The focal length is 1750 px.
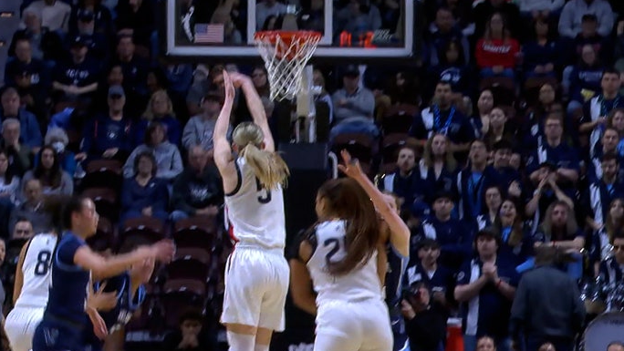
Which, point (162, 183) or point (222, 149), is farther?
point (162, 183)

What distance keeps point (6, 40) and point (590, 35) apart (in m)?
7.19

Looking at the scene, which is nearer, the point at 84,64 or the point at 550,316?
the point at 550,316

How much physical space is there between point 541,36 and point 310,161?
7.12 m

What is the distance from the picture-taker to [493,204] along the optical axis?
56.4 feet

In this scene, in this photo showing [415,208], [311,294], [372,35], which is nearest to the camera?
[311,294]

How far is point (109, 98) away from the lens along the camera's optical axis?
18.8m

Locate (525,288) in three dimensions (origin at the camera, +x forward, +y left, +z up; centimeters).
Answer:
(1598, -195, -103)

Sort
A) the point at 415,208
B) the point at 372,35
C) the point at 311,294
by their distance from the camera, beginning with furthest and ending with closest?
the point at 415,208 → the point at 372,35 → the point at 311,294

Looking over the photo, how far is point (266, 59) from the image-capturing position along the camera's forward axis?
46.0 feet

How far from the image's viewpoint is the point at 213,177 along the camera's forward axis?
17.6 m

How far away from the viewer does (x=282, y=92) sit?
14233 millimetres

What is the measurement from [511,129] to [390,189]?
1.66 m

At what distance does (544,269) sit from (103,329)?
5891mm

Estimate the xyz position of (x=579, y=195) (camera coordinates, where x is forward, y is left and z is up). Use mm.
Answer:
(17692, -2711, -203)

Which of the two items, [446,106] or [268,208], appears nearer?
[268,208]

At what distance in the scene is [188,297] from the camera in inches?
658

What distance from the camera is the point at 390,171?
698 inches

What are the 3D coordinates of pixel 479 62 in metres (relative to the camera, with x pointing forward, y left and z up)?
(19.81, -1.90, 1.28)

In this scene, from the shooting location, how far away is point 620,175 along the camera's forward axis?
57.5 feet

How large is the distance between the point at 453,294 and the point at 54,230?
20.8 ft

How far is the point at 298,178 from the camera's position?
13.4 meters

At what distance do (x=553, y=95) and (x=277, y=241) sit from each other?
24.7ft
